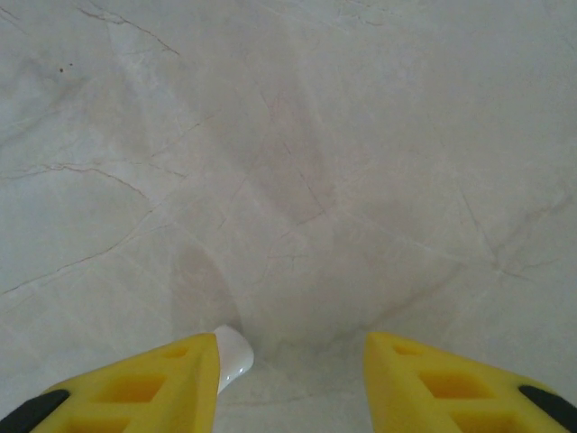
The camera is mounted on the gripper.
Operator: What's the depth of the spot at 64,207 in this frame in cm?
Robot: 14.0 cm.
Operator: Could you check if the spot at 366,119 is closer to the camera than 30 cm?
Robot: Yes.
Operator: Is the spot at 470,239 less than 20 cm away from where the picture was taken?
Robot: Yes.
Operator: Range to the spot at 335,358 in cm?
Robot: 11.3 cm.
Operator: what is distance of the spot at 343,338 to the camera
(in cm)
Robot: 11.3 cm.
